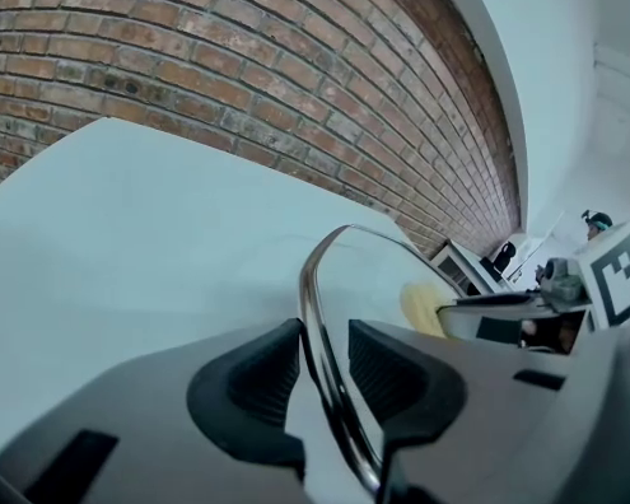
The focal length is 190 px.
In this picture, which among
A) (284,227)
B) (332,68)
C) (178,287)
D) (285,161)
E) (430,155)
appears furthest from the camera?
(430,155)

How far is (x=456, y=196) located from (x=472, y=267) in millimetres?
524

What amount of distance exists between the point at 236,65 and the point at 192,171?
0.29m

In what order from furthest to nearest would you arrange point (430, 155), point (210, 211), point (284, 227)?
point (430, 155) → point (284, 227) → point (210, 211)

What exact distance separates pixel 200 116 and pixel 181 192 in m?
0.31

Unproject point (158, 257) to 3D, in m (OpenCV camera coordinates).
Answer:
(-0.136, 0.008, 0.144)

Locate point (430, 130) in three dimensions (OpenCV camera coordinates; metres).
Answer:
(0.424, -0.436, 0.549)

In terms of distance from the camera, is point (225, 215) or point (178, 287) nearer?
point (178, 287)

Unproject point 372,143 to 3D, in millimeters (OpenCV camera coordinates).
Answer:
(182, -345, 538)

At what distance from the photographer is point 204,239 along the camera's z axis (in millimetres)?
187

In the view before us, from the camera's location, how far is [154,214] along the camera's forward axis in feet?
0.55

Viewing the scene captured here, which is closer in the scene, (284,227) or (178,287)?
(178,287)

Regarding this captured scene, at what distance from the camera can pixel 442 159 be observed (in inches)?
26.16

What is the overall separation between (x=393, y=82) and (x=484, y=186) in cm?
98.3

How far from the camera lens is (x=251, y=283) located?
18.4 cm

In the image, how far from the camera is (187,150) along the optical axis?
0.28 m

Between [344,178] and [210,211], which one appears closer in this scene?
[210,211]

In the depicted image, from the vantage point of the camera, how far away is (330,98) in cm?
40.8

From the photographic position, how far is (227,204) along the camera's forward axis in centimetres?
24.5

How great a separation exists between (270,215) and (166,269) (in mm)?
166

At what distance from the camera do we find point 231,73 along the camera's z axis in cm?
30.7

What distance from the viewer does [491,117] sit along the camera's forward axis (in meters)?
0.55

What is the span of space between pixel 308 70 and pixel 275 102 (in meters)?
0.11
